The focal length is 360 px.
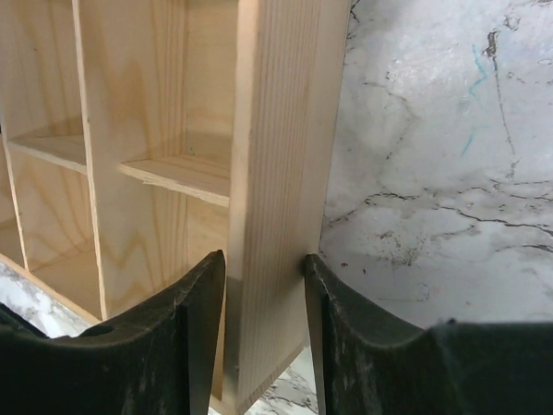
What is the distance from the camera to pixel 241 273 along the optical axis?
0.362 ft

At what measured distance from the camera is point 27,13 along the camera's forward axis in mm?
171

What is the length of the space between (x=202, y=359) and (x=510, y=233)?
0.10 m

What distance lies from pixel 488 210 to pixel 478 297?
0.03 meters

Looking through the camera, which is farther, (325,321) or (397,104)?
(397,104)

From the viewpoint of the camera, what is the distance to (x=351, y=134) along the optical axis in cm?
13.7

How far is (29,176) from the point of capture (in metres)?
0.19

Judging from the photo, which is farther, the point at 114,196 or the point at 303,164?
the point at 114,196

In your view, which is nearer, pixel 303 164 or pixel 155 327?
pixel 155 327

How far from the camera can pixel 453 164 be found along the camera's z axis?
11.9cm

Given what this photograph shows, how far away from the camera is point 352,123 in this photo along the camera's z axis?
0.444ft

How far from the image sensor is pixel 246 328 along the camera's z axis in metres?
0.12

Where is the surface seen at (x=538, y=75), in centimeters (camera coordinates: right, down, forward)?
(7.4, -3.7, 10.2)

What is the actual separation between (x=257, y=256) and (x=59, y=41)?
0.16 metres

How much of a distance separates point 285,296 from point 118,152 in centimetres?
8.8

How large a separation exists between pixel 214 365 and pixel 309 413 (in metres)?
0.08

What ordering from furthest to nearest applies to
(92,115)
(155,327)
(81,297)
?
1. (81,297)
2. (92,115)
3. (155,327)

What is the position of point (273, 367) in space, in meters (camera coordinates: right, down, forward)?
(-0.001, 0.064, 0.143)

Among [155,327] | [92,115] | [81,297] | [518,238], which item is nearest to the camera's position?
[155,327]

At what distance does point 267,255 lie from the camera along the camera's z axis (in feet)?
0.39

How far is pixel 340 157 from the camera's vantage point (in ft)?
0.46

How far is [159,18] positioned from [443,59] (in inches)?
4.34

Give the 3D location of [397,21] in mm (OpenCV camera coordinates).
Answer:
(40, -61, 119)
